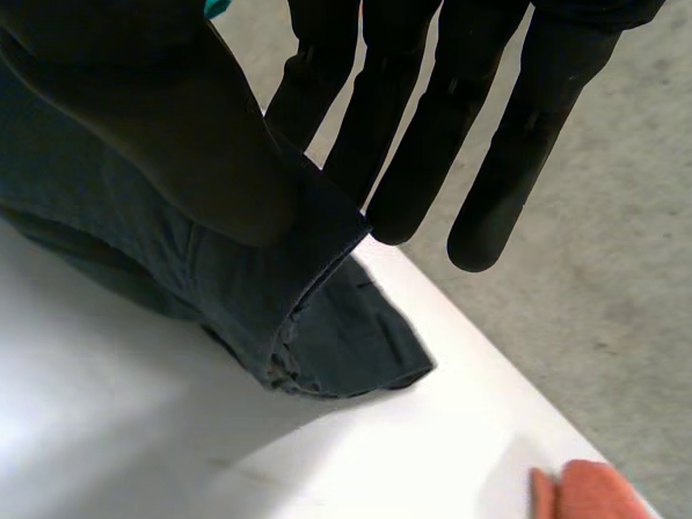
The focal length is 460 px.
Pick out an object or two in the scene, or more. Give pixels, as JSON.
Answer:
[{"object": "garment", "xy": [303, 318]}]

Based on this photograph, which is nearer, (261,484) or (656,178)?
(261,484)

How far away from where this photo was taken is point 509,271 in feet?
2.182

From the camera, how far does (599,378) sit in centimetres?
62.9

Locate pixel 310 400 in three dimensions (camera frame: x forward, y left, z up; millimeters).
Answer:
(330, 26, -102)

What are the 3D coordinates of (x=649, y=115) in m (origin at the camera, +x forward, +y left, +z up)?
(0.569, -0.375, 0.179)

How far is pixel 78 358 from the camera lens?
0.239m

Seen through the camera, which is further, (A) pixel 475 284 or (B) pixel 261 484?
(A) pixel 475 284

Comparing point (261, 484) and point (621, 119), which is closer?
point (261, 484)

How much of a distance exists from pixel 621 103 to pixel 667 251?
19.5cm

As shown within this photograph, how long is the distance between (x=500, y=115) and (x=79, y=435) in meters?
0.623

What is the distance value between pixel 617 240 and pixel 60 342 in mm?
626

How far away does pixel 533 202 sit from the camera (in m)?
0.640

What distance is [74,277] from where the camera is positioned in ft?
0.909

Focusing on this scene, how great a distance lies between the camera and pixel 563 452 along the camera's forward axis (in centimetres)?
55.4

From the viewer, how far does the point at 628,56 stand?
0.571m

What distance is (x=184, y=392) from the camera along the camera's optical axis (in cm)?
26.7

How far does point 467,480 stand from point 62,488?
0.306 m
